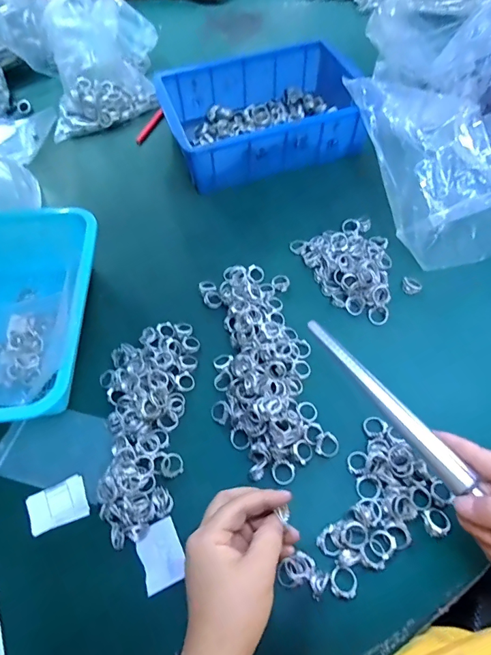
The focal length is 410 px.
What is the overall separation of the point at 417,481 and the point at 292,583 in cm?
14.6

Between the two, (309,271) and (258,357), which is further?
(309,271)

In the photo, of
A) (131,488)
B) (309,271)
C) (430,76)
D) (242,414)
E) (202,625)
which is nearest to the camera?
(202,625)

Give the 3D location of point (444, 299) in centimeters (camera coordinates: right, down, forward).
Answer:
(24.4, -3.4, 50.0)

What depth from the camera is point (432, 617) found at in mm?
337

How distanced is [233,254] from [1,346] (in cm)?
30.2

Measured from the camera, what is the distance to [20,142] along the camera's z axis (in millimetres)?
678

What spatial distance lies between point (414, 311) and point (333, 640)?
13.59 inches

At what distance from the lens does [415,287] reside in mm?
502

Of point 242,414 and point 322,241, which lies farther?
point 322,241

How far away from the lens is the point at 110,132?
0.704 meters

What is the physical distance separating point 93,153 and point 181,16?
51.2 centimetres

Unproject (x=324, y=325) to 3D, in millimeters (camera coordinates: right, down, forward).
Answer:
(95, -3, 488)

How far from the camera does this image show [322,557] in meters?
0.357

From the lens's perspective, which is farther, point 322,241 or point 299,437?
point 322,241

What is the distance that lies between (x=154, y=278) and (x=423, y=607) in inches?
17.52

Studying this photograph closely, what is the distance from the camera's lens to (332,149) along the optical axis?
623 millimetres

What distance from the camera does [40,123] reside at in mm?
696

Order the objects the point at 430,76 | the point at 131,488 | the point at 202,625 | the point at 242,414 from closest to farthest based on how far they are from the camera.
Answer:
the point at 202,625
the point at 131,488
the point at 242,414
the point at 430,76

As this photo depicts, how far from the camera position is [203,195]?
1.988 feet

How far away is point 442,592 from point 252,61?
74.6 centimetres

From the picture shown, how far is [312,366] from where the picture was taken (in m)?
0.454

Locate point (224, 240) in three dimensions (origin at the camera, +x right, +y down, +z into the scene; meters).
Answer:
(-0.028, -0.119, 0.557)
